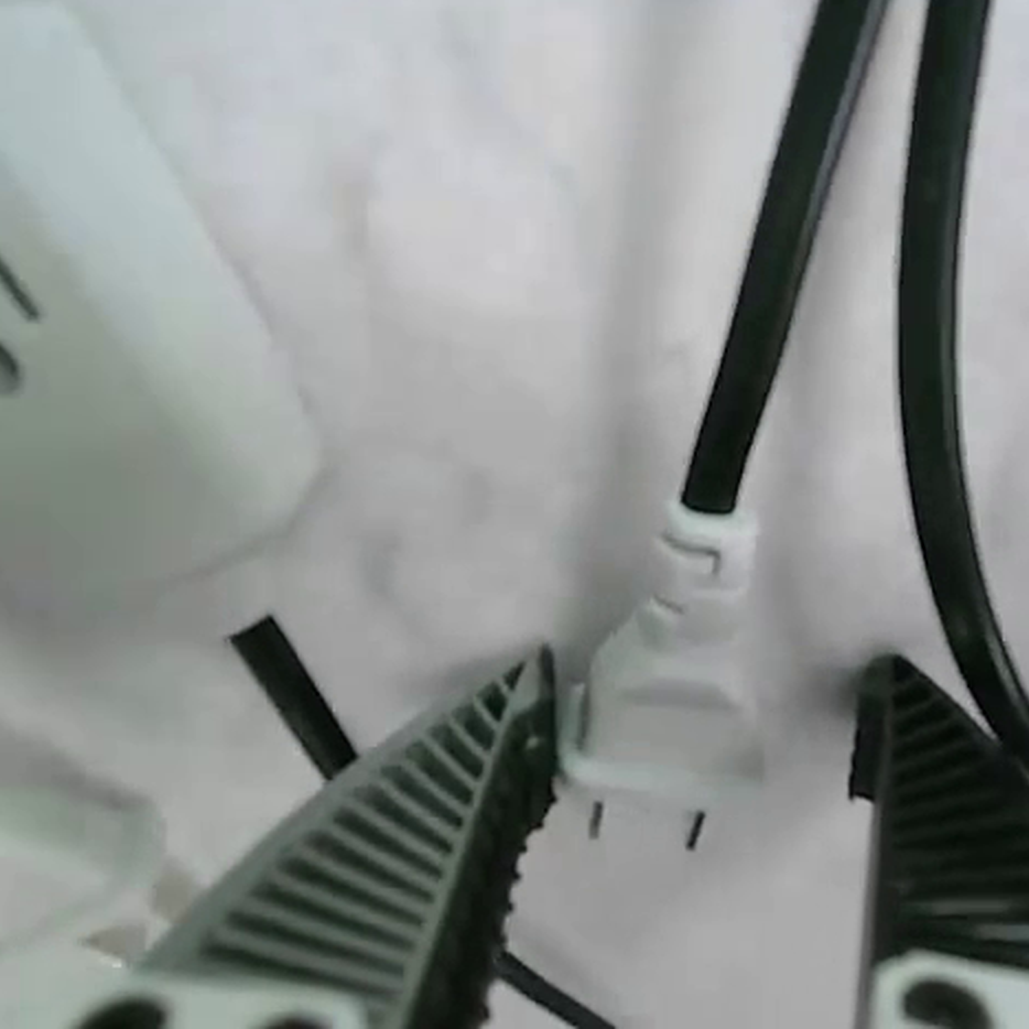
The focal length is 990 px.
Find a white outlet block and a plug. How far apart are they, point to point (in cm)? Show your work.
White outlet block: at (113, 435), depth ≈ 10.9 cm
Plug: at (662, 730), depth ≈ 11.5 cm
Offset across the image ≈ 6.9 cm
Depth offset = 11.5 − 10.9 = 0.6 cm
Distance = √(offset across the image² + depth offset²) = √(6.9² + 0.6²) = 6.9 cm
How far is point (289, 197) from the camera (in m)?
0.101
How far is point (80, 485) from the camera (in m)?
0.112
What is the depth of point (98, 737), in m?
0.131
